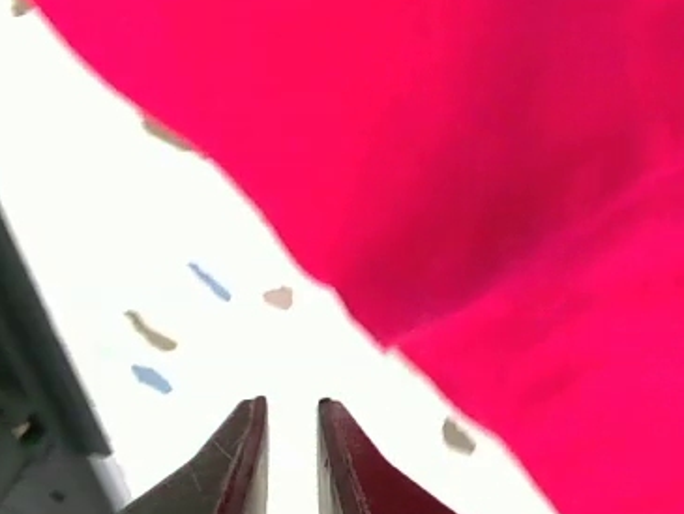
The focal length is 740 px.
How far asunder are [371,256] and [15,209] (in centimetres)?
10.5

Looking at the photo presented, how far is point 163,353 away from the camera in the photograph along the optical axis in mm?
229

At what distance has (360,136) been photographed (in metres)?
0.165

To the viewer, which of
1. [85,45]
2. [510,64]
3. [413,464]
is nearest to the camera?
[510,64]

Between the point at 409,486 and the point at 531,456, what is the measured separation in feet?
0.396

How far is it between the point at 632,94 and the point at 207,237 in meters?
0.106

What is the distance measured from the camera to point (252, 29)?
15.7cm

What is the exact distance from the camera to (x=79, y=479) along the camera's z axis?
0.911 feet

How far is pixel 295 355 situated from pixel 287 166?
0.063 metres

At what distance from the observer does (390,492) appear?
93 mm

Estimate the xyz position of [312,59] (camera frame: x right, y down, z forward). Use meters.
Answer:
(-0.007, -0.041, 0.157)

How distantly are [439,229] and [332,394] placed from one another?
70 mm

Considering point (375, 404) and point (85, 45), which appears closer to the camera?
point (85, 45)

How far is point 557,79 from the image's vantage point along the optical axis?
0.147m

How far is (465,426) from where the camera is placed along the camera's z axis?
211mm

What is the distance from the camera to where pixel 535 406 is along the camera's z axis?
0.195 meters

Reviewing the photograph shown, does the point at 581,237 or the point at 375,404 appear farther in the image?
the point at 375,404

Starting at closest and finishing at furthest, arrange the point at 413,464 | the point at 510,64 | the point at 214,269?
the point at 510,64, the point at 214,269, the point at 413,464

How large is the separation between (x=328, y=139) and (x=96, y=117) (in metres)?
0.059

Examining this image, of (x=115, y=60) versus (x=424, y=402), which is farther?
(x=424, y=402)

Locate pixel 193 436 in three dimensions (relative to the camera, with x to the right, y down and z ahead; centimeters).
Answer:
(-5.2, 6.3, 25.3)

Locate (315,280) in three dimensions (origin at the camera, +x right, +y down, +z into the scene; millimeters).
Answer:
(-7, 6, 192)

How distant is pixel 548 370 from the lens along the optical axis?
0.613ft
